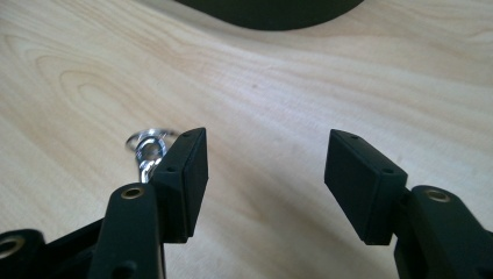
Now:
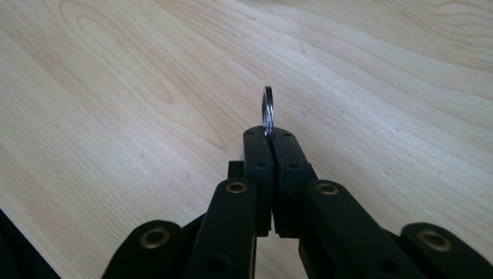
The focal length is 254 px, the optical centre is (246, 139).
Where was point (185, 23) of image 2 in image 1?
[199, 80]
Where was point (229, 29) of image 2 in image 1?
[249, 81]
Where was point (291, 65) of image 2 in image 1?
[326, 111]
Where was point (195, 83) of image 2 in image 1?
[217, 142]
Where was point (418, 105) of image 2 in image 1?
[489, 139]
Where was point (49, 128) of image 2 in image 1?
[35, 216]
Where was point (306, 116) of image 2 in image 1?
hidden
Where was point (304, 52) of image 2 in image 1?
[338, 96]
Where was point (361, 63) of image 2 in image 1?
[406, 100]
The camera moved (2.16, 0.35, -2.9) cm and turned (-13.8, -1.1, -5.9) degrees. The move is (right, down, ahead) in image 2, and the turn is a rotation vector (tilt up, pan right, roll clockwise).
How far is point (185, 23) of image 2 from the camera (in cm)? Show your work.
Match in image 1: (199, 80)
Lens distortion: small
Corrected for the turn = (199, 80) rotated by (13.8, 1.1, 5.9) degrees = (210, 6)
Shift in x = 210 - 185 = 25 px
Pixels from centre = 210 - 246 = -36 px
Depth = (focal length × move right - pixels from centre × move ahead) / shift = (254 × 2.16 - (-36) × (-2.9)) / 25 = (548.64 - 104.4) / 25 = 444.24 / 25 = 17.8 cm
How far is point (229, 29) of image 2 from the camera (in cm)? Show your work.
Match in image 1: (249, 81)
Lens distortion: small
Corrected for the turn = (249, 81) rotated by (13.8, 1.1, 5.9) degrees = (264, 12)
Shift in x = 264 - 229 = 35 px
Pixels from centre = 264 - 246 = 18 px
Depth = (focal length × move right - pixels from centre × move ahead) / shift = (254 × 2.16 - 18 × (-2.9)) / 35 = (548.64 - (-52.2)) / 35 = 600.84 / 35 = 17.2 cm
